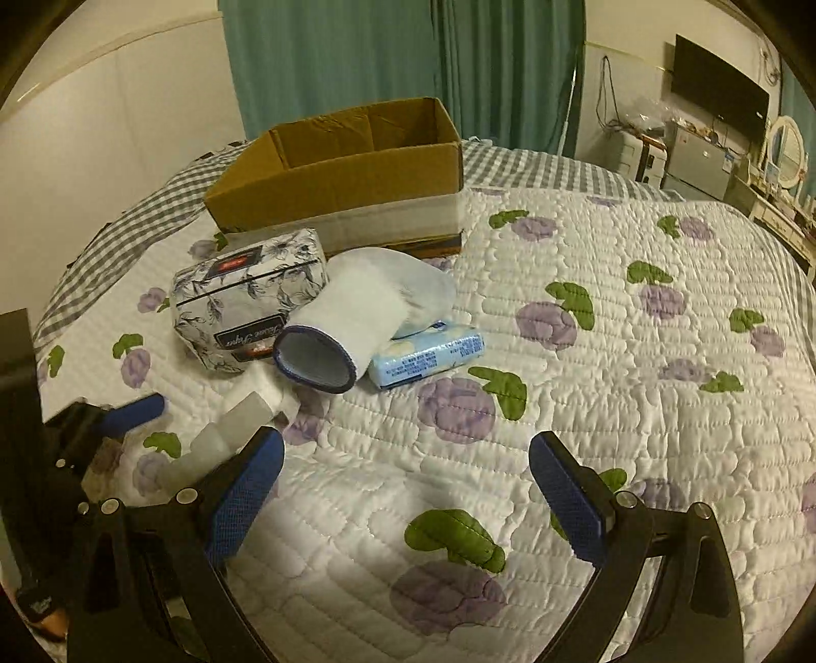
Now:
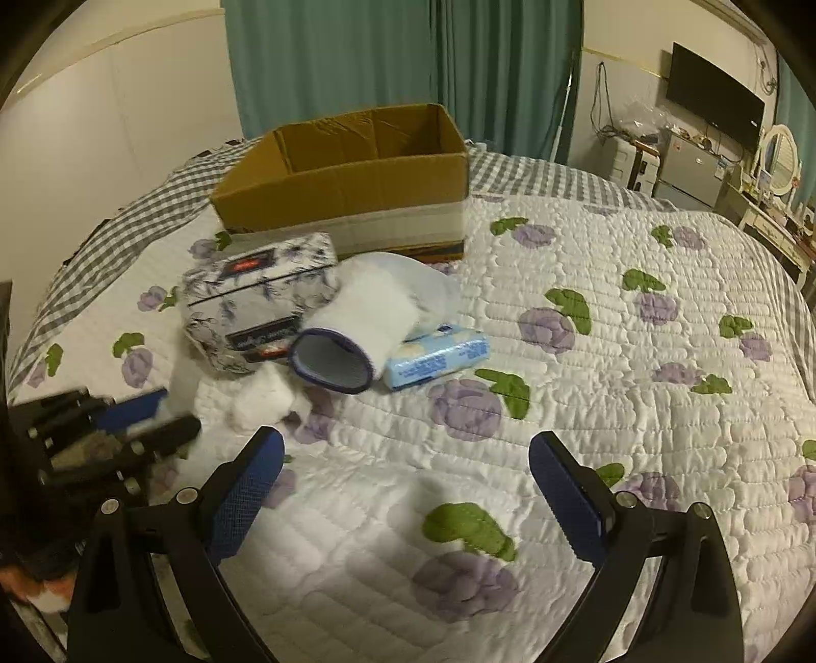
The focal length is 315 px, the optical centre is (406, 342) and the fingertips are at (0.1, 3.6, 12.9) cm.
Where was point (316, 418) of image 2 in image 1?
[305, 419]
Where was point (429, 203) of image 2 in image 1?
[422, 195]
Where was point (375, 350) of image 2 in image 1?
[359, 348]
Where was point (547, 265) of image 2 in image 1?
[548, 258]
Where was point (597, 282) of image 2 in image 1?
[600, 275]
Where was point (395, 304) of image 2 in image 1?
[383, 300]
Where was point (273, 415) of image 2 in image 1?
[263, 415]
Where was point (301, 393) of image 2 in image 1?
[289, 393]
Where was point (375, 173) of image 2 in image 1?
[365, 166]
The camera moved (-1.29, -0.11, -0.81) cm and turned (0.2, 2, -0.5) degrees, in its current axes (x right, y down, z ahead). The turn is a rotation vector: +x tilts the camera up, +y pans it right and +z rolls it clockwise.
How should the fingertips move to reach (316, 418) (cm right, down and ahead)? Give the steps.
In image 1: (305, 419)
Lens distortion: too large to triangulate
Depth ≈ 19.9 cm
Right of the camera ≈ -5.9 cm
Down from the camera ≈ 5.1 cm
Offset = (right, down, depth) - fingertips = (-5.9, 5.1, 19.9) - (0.1, 3.6, 12.9) = (-6.0, 1.5, 7.0) cm
Would closing now pinch that exact spot? no
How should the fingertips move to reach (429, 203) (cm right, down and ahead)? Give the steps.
In image 1: (422, 195)
Lens distortion: small
Without the rotation = (422, 195) rotated by (-0.2, -2, 0.5) degrees = (412, 197)
Disparity in x = 412 - 429 = -17 px
Pixels from centre = 412 - 406 = 6 px
Depth = (focal length · move right - pixels from centre · move ahead) / disparity = (315 · (-1.29) - 6 · (-0.81)) / (-17) = (-406.35 - (-4.86)) / (-17) = -401.49 / (-17) = 23.6 cm
Right of the camera ≈ 1.9 cm
Down from the camera ≈ -11.2 cm
Offset = (right, down, depth) - fingertips = (1.9, -11.2, 23.6) - (0.1, 3.6, 12.9) = (1.8, -14.8, 10.7) cm
Would closing now pinch that exact spot? no
